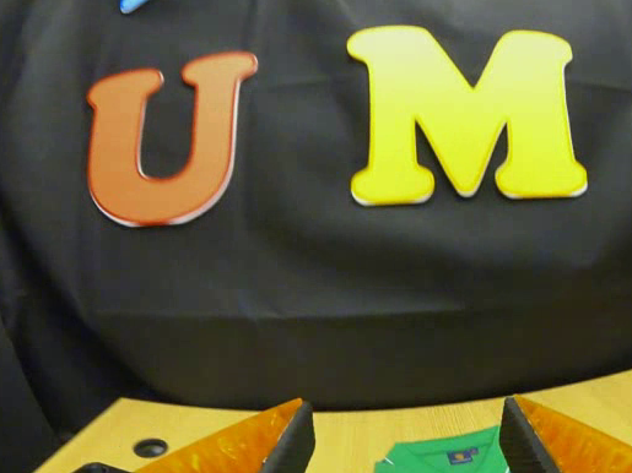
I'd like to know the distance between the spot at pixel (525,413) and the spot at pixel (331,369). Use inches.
Around 16.9 inches, point to point.

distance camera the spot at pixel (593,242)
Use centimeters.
I'd say 44.2 centimeters.

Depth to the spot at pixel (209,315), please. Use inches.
20.7 inches or so.

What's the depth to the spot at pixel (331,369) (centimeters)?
Looks like 51.3 centimeters.

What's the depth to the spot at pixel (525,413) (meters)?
The spot at pixel (525,413) sits about 0.109 meters away.

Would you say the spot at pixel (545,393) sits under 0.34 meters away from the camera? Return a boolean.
False

